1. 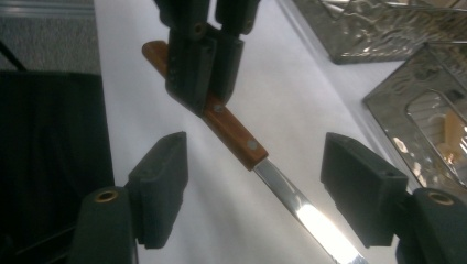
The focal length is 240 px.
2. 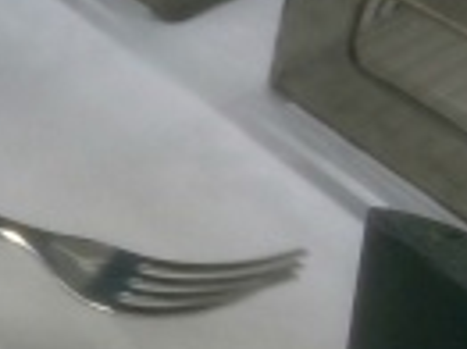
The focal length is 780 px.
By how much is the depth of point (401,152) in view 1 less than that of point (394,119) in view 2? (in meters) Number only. 0.048
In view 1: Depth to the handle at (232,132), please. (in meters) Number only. 0.124
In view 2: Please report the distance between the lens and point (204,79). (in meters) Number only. 0.313
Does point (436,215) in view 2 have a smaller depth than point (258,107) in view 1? No.
